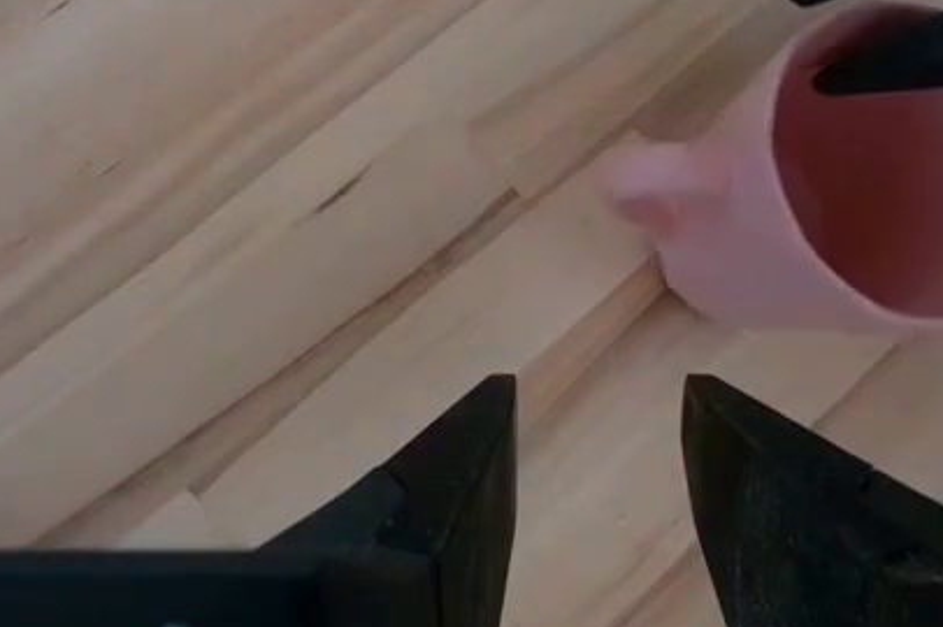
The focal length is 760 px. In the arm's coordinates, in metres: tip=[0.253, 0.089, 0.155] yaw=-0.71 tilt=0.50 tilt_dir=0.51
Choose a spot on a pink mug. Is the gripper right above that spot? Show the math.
Pink mug: at (902, 177)
Going straight down, the gripper lands at: (491, 391)
Error right in the image ≈ 0.124 m
Error up in the image ≈ 0.067 m
Image right, in the arm's axes = (cos(yaw), sin(yaw)) = (cos(-0.71), sin(-0.71)) = (0.758, -0.652)
Image up, in the arm's axes = (-sin(yaw), cos(yaw)) = (0.652, 0.758)
Move = error right * image right + error up * image up = 0.124 * (0.758, -0.652) + 0.067 * (0.652, 0.758) = (0.138, -0.030) m
Target = tip + move = (0.253, 0.089) + (0.138, -0.030) = (0.391, 0.059) m
Length of the move = sqrt(0.138^2 + (-0.030)^2) = 0.141 m
Lined up (within 0.02 m)? 0.141 >= 0.02, so no
